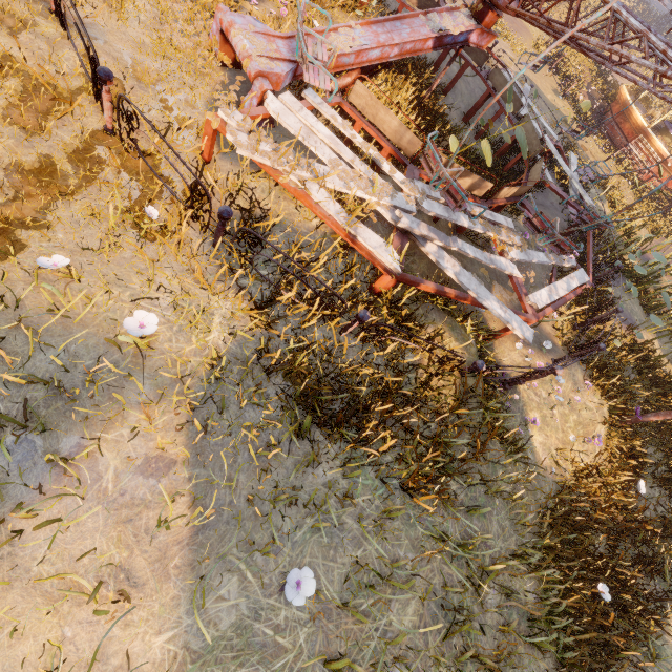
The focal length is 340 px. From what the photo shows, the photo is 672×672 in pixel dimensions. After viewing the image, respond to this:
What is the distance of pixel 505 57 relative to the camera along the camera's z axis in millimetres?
14961

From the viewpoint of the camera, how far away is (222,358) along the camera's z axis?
11.7 feet

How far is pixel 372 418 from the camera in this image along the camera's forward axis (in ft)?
13.0

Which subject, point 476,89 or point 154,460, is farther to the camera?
point 476,89

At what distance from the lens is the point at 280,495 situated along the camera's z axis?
3.24m

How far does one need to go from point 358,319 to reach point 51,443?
317 centimetres

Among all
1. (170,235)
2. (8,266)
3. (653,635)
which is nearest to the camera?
(8,266)

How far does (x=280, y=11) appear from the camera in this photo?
6770 millimetres

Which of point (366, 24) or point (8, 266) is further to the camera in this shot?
point (366, 24)

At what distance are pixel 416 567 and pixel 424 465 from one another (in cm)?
105

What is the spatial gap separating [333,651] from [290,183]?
16.4 ft

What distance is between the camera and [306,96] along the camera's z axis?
5.31 meters

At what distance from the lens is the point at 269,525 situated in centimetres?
308

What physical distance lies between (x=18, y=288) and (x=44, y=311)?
1.03 feet

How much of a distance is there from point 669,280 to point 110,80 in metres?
17.6

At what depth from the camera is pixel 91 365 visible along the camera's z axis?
3.10 meters

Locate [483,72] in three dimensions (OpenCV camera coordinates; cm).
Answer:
(442, -788, 1006)

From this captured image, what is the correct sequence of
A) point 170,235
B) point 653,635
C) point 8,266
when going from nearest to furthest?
point 8,266
point 170,235
point 653,635

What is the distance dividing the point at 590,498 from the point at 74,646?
8118mm

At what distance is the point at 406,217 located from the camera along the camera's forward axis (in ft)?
16.1

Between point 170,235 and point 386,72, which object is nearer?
point 170,235

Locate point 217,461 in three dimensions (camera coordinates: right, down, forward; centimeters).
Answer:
(-111, 118, 315)

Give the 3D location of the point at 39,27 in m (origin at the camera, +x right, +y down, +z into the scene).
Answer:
(-3.85, -4.00, 4.36)
